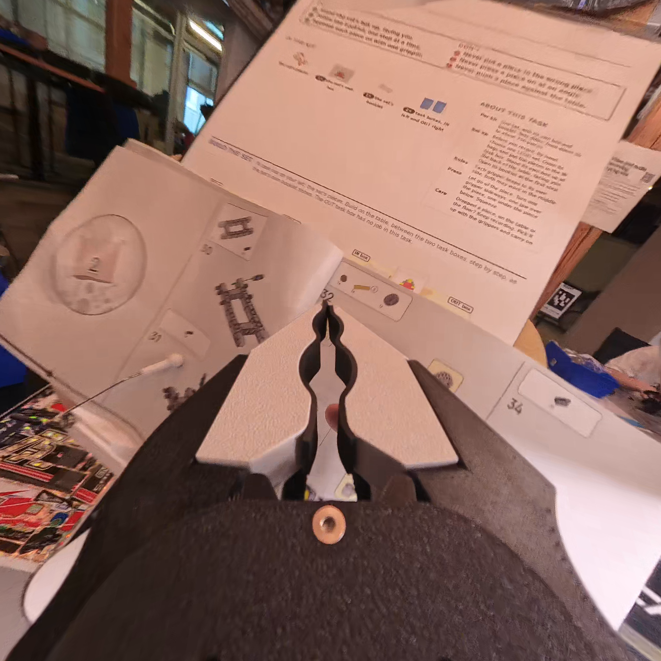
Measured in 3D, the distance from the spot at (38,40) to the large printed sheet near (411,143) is 7432 millimetres.
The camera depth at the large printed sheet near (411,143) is 204 millimetres.
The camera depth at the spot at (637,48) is 197 millimetres.
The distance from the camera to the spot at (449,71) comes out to 213 millimetres.
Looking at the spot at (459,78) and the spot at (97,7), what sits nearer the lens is the spot at (459,78).
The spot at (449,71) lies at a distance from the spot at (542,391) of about 242 millimetres.
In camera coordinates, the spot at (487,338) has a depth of 162 millimetres.
